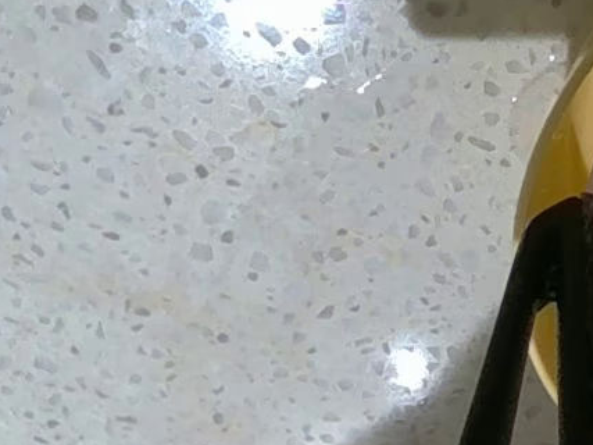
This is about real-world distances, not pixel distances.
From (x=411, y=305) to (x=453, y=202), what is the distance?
0.093ft

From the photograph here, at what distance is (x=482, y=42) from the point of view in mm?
169

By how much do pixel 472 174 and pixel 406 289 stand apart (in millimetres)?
33

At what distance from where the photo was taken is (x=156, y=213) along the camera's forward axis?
20.0cm

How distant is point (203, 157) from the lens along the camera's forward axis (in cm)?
19.2

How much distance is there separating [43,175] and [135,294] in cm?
3.2

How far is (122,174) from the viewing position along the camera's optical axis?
0.197 meters

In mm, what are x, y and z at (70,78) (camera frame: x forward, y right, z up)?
(187, -41, 27)

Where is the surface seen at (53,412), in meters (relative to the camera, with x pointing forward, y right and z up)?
(0.235, -0.057, -0.046)

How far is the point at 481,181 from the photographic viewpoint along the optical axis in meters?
0.185

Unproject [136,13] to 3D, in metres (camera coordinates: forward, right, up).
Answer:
(0.178, -0.028, 0.038)

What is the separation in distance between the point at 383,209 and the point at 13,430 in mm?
113

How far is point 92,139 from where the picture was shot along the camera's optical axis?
0.634 feet

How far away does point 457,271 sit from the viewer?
0.648 ft

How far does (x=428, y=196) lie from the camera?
0.618 ft

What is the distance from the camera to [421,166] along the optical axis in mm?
185

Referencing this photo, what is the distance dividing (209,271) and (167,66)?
4.7 centimetres

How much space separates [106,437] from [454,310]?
9.5 centimetres
